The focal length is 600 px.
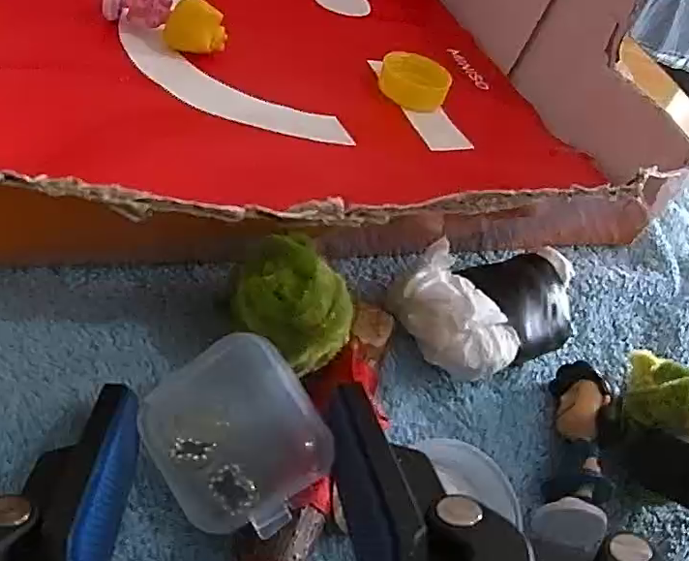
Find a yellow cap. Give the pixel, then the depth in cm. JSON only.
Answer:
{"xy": [415, 79], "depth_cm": 24.5}

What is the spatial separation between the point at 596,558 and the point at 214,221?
9.3 cm

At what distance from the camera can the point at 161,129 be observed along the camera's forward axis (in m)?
0.176

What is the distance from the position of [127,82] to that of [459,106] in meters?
0.144

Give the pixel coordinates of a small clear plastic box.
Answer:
(236, 441)

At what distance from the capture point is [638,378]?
6.71 inches

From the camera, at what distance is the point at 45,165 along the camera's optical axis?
0.149m

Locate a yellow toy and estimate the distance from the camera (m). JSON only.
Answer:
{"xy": [197, 26], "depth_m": 0.201}

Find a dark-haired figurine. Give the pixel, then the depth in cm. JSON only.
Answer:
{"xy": [580, 421], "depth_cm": 16.0}

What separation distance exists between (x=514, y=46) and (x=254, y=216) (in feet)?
0.795

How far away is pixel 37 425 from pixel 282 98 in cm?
14.6

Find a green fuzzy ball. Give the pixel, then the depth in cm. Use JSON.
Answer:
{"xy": [291, 296], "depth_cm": 12.4}

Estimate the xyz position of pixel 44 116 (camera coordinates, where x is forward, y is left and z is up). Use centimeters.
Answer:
(16.2, 9.2, 5.1)

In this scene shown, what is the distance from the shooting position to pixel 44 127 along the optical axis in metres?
0.159

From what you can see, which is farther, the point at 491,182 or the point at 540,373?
the point at 491,182

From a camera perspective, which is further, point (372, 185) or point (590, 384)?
point (372, 185)

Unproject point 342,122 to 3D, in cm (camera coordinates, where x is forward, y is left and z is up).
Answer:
(21.4, 0.0, 5.8)

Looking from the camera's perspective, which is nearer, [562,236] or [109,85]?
[109,85]

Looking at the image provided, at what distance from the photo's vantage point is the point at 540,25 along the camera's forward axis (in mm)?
283

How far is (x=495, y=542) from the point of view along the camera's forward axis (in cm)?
7.7

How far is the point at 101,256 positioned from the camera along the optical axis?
0.133 m

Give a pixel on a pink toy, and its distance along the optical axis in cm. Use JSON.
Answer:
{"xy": [134, 0], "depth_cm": 19.8}

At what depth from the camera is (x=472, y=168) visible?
22.3 cm
